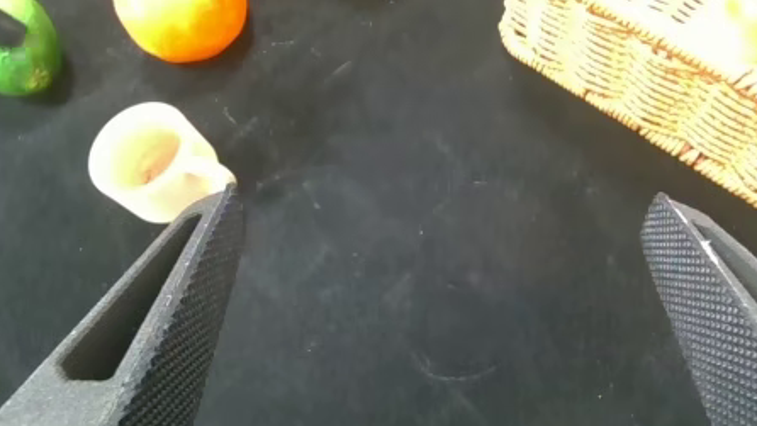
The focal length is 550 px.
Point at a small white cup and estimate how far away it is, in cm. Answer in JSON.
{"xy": [155, 168], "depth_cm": 28.6}
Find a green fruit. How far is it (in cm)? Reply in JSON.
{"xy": [7, 70], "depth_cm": 32.3}
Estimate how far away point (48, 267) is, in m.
0.307
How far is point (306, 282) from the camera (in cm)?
27.4
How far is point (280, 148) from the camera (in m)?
0.306
